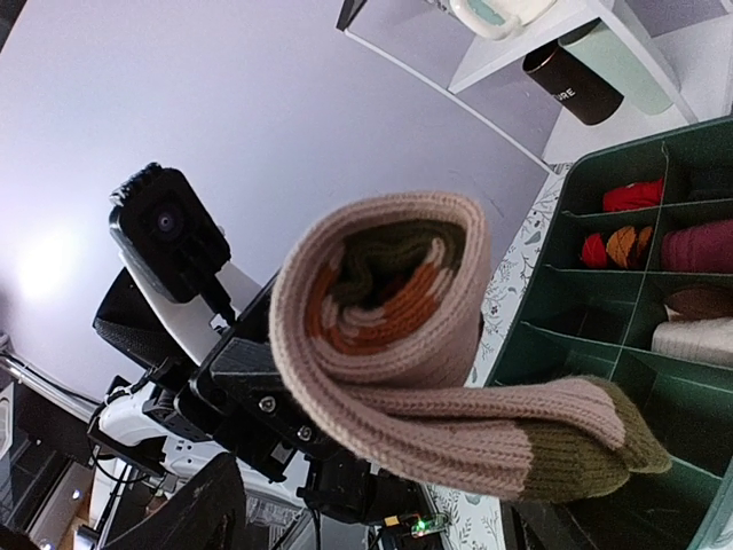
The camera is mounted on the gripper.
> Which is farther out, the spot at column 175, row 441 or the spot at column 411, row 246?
The spot at column 175, row 441.
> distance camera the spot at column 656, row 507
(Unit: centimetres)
About 19.8 cm.
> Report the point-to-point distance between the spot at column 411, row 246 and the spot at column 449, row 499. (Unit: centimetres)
About 44.1 cm.
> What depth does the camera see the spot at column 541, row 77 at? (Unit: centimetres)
About 39.7 cm.
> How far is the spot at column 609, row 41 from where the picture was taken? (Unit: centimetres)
About 27.1 cm.
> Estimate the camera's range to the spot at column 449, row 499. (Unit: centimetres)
About 41.0 cm.
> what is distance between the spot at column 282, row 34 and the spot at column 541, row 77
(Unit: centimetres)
About 36.3 cm.
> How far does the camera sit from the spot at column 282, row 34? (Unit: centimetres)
About 48.9 cm.
